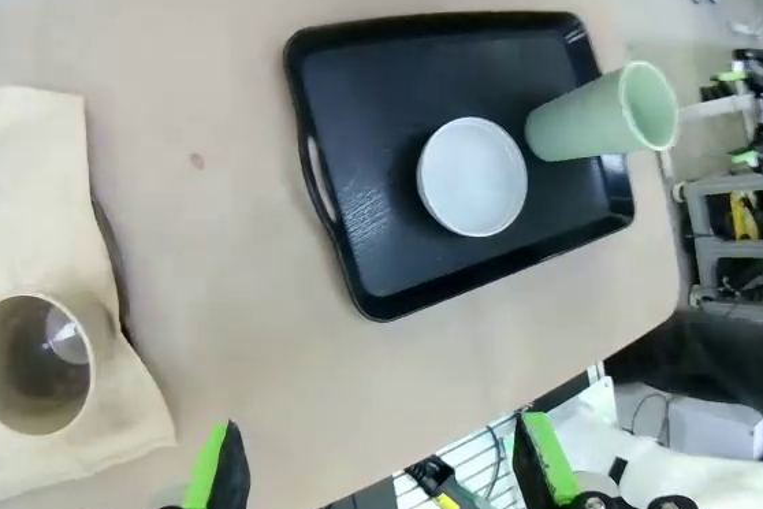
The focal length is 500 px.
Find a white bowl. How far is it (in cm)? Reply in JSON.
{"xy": [469, 175], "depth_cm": 46.4}
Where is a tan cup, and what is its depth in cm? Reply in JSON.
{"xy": [36, 364], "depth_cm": 30.5}
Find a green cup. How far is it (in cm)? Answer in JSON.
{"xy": [596, 114], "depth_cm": 42.1}
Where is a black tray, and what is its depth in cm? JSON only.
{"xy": [386, 101], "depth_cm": 47.2}
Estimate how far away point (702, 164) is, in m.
2.07
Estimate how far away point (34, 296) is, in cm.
22.0
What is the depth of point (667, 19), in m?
2.01
